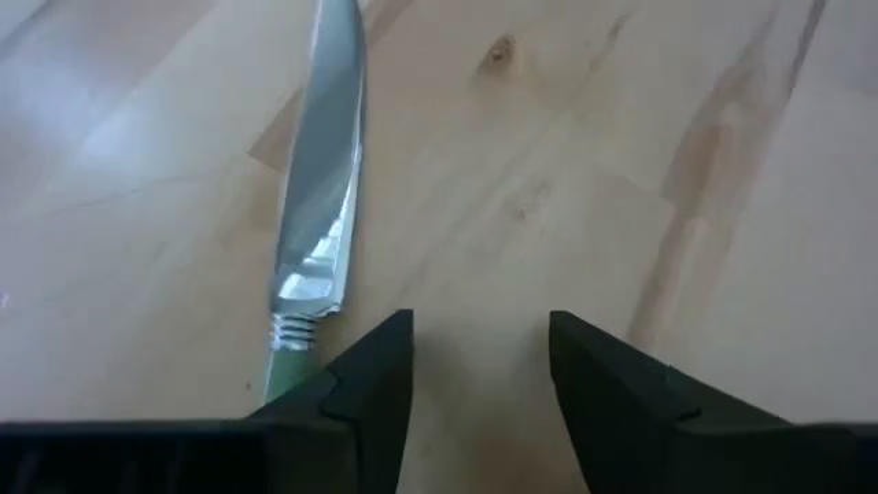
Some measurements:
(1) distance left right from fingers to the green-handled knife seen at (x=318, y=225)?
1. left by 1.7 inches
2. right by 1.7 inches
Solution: 1
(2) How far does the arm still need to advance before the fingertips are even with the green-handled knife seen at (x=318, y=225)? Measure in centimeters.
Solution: 1.7 centimeters
